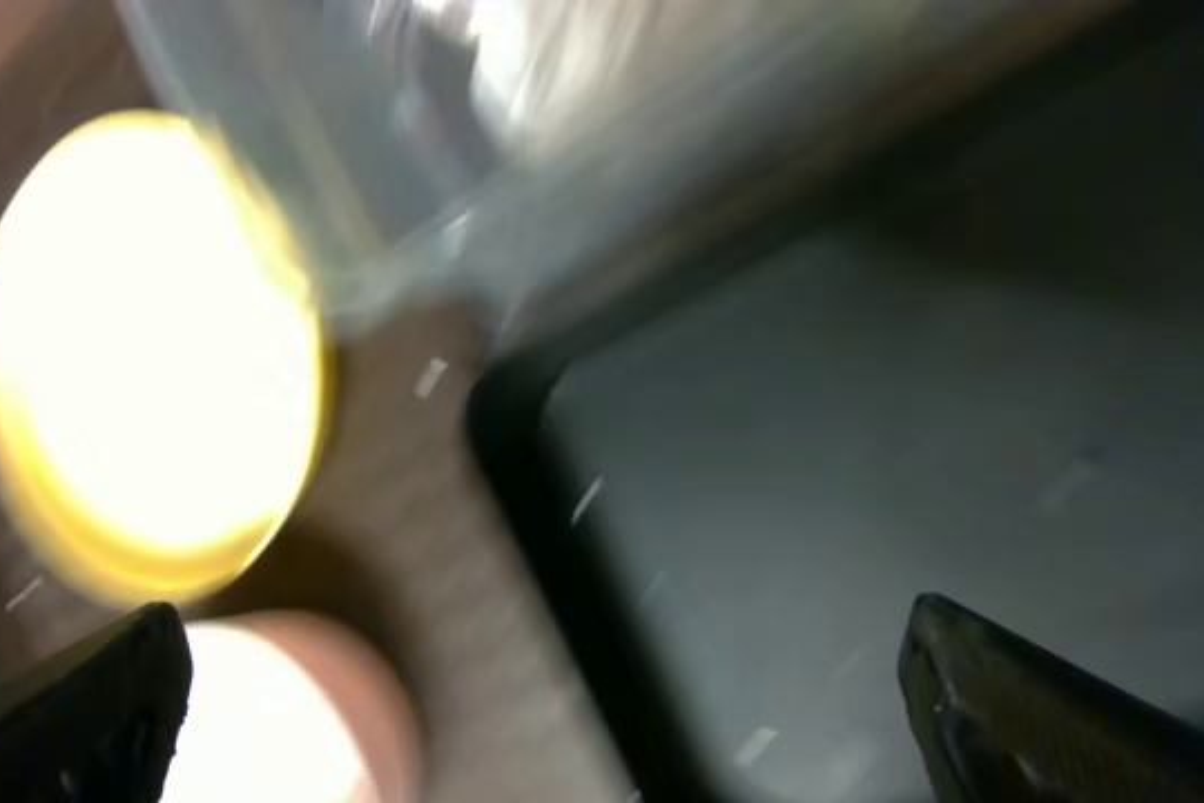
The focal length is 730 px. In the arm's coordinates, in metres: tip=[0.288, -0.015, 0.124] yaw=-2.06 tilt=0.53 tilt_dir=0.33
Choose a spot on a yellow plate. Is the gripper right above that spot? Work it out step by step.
Yellow plate: at (152, 378)
Spot straight below the gripper: (708, 486)
Offset right in the image ≈ -0.225 m
Offset up in the image ≈ 0.027 m
Image right, in the arm's axes = (cos(yaw), sin(yaw)) = (cos(-2.06), sin(-2.06)) = (-0.470, -0.883)
Image up, in the arm's axes = (-sin(yaw), cos(yaw)) = (0.883, -0.470)
Move = offset right × image right + offset up × image up = -0.225 × (-0.470, -0.883) + 0.027 × (0.883, -0.470) = (0.130, 0.186) m
New position = tip + move = (0.288, -0.015) + (0.130, 0.186) = (0.418, 0.171) m
Distance to move = √(0.130² + 0.186²) = 0.227 m
Lined up (within 0.02 m)? 0.227 ≥ 0.02, so no
